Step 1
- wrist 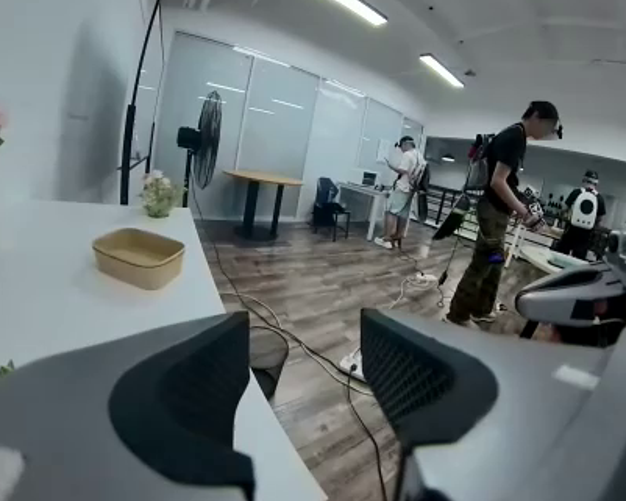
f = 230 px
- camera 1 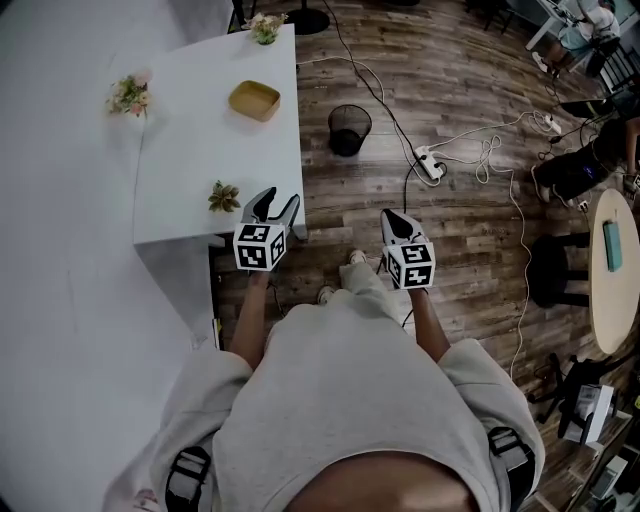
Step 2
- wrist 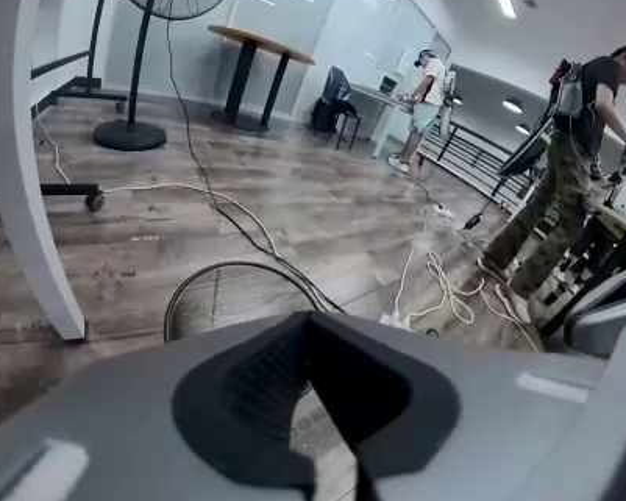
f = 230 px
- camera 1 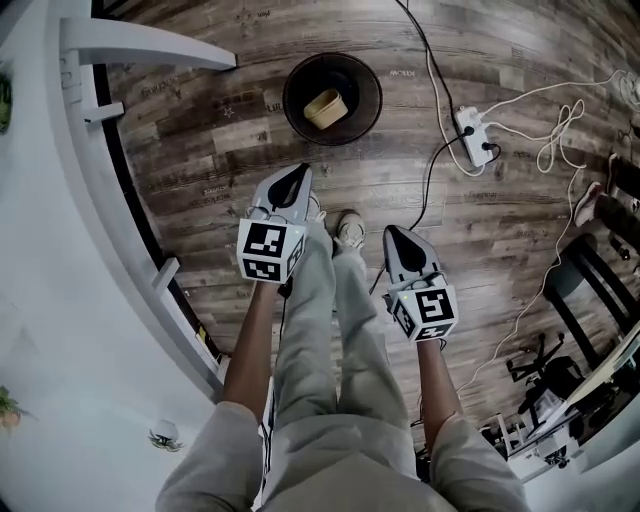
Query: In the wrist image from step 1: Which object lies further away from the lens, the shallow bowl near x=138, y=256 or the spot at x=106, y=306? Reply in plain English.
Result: That would be the shallow bowl near x=138, y=256.
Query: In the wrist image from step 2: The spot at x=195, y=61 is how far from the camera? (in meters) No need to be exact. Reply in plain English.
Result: The camera is 1.7 metres from the spot at x=195, y=61.
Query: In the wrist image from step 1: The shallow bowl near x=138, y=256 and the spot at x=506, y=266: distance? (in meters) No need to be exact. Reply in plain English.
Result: Around 4.5 metres.
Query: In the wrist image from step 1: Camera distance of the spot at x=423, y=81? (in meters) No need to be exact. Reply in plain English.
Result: The spot at x=423, y=81 sits about 4.2 metres away.
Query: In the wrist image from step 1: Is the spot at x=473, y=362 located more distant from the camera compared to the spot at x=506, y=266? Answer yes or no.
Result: no
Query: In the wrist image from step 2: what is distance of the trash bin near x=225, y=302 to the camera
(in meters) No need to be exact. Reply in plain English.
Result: The camera is 0.5 metres from the trash bin near x=225, y=302.
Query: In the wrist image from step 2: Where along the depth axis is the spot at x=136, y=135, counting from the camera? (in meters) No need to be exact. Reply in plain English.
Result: Its depth is about 1.0 metres.
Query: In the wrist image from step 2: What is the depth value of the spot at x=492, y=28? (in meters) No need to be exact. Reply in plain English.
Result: It's 2.6 metres away.
